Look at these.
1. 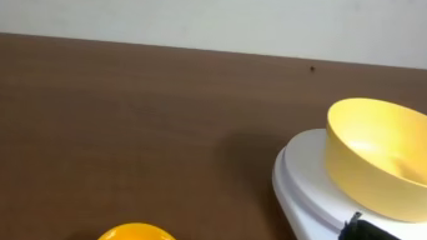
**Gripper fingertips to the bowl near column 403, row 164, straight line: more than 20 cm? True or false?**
True

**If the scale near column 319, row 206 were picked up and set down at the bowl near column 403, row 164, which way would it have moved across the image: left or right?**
right

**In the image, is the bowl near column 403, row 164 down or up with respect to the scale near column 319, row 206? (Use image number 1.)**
up

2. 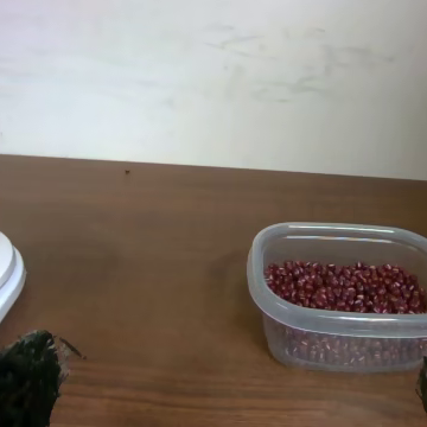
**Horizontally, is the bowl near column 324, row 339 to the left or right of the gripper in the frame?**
right

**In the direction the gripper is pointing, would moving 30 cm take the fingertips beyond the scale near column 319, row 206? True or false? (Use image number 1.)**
True

